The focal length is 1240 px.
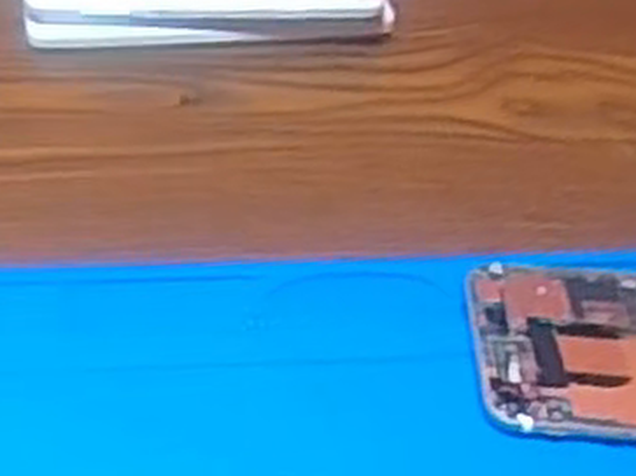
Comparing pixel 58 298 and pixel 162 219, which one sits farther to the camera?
pixel 162 219

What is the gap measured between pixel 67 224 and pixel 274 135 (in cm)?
8.9

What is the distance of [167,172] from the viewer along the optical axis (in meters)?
0.43

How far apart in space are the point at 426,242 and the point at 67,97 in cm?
14.8

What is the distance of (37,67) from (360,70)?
12.8cm

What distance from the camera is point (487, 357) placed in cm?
38.3

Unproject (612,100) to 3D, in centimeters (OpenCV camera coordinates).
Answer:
(11.7, -5.5, 50.3)

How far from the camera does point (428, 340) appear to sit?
15.10 inches

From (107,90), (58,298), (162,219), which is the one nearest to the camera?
(58,298)

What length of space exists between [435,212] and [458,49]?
110 mm

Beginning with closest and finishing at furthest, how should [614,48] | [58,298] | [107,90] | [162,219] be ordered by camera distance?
[58,298]
[162,219]
[107,90]
[614,48]

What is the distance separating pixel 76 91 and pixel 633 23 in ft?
0.83

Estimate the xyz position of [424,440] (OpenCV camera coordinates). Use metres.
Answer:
(0.030, 0.057, 0.357)

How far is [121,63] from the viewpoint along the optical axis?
48.5 cm

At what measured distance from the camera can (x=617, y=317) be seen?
40.0 cm

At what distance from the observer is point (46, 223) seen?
0.41 m

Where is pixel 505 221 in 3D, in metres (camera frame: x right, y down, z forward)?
(0.064, -0.006, 0.434)

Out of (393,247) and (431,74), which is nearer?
(393,247)

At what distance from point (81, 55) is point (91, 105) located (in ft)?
0.12

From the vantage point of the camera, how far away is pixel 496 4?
0.55 meters

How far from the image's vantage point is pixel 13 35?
1.612 feet

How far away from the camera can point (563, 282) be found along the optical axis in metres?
0.41
